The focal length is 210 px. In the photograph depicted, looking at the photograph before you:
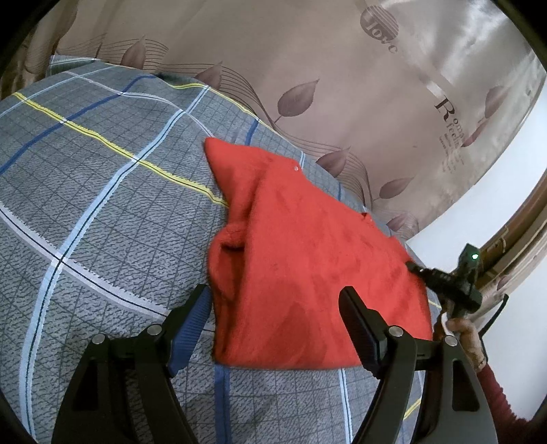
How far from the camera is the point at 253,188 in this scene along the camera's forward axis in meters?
0.179

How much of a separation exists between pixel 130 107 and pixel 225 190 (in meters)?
0.165

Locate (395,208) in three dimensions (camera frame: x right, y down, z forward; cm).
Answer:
(31.4, -5.7, 47.9)

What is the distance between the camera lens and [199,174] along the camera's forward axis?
7.11 inches

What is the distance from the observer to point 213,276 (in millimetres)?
126

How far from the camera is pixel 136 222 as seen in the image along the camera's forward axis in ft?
0.382

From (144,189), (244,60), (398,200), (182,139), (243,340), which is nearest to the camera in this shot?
(243,340)

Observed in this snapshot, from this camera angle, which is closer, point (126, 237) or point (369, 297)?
point (126, 237)

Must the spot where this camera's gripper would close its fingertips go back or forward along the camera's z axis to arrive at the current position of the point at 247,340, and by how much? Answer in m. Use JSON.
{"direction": "back", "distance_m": 0.028}

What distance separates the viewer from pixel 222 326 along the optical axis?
0.353 feet

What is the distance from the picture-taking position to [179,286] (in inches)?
4.45

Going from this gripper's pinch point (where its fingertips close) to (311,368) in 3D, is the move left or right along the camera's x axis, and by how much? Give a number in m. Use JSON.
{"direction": "right", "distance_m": 0.026}

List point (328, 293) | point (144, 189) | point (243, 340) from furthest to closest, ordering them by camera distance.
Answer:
point (328, 293)
point (144, 189)
point (243, 340)

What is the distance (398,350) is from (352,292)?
0.046m

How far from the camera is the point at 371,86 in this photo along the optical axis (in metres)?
0.281

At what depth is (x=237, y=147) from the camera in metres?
0.241

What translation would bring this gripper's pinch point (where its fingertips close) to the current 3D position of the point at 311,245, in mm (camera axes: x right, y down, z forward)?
(32, -22, 51)

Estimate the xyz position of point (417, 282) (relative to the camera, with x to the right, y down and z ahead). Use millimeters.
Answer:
(273, 98, 324)

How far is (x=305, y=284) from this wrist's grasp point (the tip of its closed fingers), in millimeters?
31

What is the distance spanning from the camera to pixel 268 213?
15.9 centimetres

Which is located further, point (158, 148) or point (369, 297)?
point (369, 297)

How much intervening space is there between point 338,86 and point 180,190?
319 millimetres

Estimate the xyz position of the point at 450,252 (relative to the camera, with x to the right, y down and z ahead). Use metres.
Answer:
(0.722, 0.089, 0.639)

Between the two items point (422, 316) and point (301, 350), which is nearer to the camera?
point (301, 350)

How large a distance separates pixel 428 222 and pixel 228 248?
627mm

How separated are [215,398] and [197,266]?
0.083m

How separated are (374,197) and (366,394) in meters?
0.418
